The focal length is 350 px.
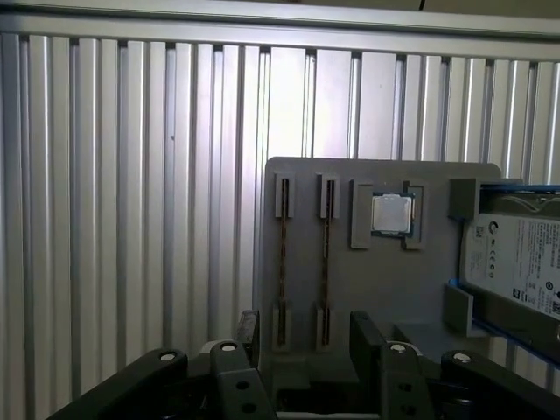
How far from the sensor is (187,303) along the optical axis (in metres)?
0.302

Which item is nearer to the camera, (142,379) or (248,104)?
(142,379)

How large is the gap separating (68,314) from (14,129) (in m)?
0.165

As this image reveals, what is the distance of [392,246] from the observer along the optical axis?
0.300m

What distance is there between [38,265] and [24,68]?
167 millimetres

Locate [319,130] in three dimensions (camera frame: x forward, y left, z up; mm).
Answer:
(298, -34, 71)

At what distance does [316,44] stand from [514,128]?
0.190 m

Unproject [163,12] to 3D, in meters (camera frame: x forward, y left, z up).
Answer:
(0.286, 0.098, 0.168)

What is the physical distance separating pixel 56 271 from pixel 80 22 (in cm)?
21.3

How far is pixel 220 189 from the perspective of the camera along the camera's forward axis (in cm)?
29.8

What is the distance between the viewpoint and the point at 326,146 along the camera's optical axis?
0.299m

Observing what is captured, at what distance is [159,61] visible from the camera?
0.954 feet

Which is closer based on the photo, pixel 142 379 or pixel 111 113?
pixel 142 379

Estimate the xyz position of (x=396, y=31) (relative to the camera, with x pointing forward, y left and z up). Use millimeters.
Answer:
(299, -101, 159)

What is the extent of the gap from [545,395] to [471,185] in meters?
0.210

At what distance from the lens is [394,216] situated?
0.952ft

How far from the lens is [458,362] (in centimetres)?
10.2

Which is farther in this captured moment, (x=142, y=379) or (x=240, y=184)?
(x=240, y=184)

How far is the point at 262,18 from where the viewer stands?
290 mm

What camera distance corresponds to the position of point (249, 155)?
29.7 cm

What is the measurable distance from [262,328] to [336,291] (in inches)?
2.80
